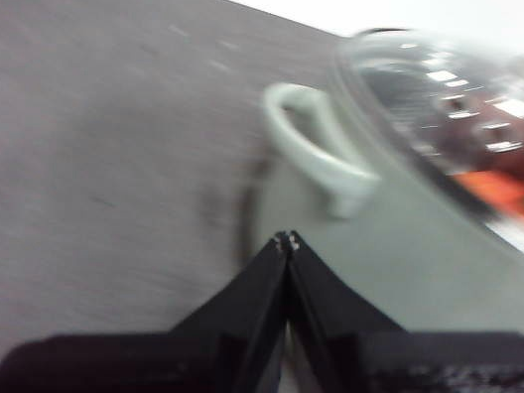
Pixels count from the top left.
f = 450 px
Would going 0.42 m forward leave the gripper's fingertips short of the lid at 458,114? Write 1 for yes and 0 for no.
0
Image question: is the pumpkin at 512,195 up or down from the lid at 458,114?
down
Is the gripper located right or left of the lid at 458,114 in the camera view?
left
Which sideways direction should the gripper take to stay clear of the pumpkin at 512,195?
left
